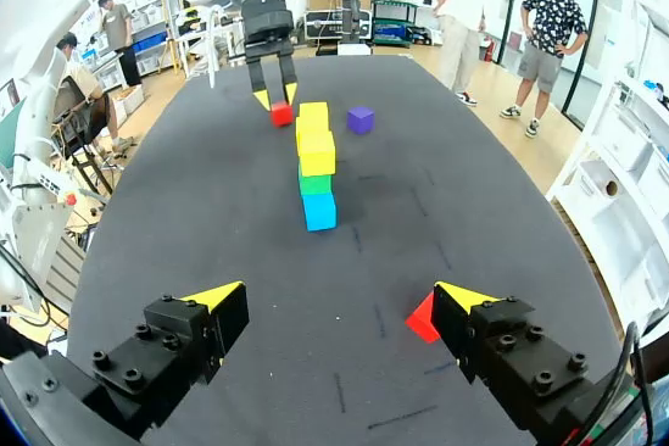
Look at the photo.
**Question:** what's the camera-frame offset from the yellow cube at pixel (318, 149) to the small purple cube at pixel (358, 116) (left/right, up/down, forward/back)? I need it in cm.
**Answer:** 4 cm right, 8 cm up, 16 cm forward

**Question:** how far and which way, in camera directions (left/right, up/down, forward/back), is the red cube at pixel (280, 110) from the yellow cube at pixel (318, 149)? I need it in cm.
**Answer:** 8 cm left, 10 cm up, 17 cm forward

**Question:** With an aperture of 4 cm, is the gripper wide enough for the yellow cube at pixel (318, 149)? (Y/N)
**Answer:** Y

